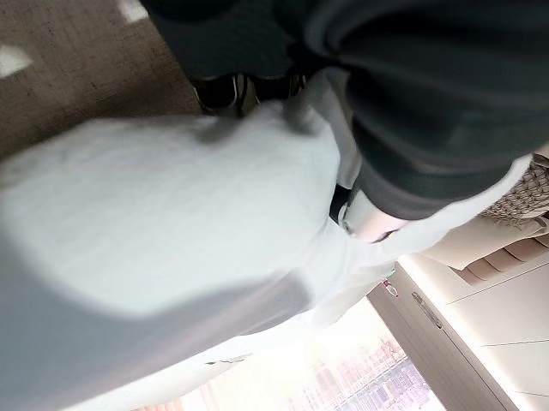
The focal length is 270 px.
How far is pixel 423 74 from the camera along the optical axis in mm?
65

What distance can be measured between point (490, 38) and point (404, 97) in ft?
0.069

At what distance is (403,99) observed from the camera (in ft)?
0.243

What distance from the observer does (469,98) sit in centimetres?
6.4

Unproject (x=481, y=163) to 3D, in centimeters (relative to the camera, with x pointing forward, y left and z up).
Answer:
(8.6, -6.4, 1.9)

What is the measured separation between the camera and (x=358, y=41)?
0.070 m

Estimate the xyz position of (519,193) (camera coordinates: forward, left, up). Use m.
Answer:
(0.824, -0.732, 0.084)

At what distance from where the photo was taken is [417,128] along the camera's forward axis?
7.7 centimetres

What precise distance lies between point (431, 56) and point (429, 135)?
22mm

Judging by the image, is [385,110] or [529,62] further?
[385,110]

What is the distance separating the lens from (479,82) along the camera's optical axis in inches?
2.38

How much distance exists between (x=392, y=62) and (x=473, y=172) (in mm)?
47

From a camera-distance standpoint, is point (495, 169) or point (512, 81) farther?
point (495, 169)

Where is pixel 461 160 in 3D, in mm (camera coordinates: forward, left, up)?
(79, -53, 18)

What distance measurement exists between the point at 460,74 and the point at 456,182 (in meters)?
0.043

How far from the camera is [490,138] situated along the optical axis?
0.249 feet

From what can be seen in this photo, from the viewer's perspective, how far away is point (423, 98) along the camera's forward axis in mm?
70

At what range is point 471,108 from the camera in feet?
0.216

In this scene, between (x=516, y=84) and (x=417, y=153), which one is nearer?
(x=516, y=84)
